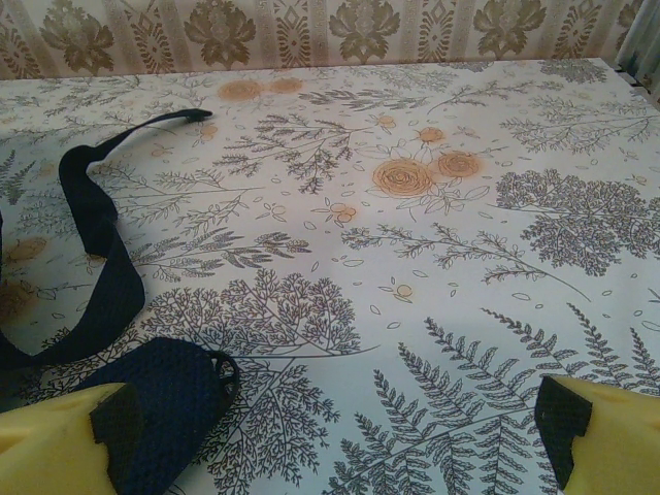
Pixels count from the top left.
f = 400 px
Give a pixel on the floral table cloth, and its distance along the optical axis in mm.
(443, 258), 222mm
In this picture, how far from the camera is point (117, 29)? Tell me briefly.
About 390mm from the camera.
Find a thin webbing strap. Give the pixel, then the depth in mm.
(119, 284), 192mm
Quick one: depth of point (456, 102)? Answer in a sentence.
It's about 334mm away.
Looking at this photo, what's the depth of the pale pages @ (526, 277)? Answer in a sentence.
I can't find the pale pages in this picture.
